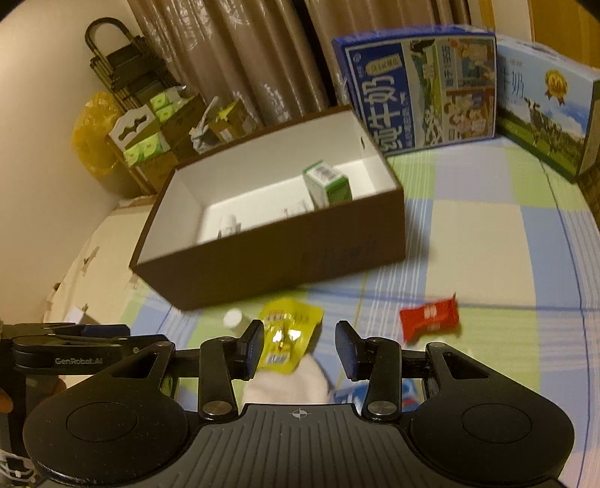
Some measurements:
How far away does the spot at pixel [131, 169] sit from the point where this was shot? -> approximately 1250 mm
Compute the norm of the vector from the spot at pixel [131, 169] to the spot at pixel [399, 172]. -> approximately 1378 mm
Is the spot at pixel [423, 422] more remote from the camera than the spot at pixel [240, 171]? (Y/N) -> N
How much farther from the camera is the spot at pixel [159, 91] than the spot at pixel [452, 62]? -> approximately 1207 mm
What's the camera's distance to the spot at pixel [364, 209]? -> approximately 270 mm
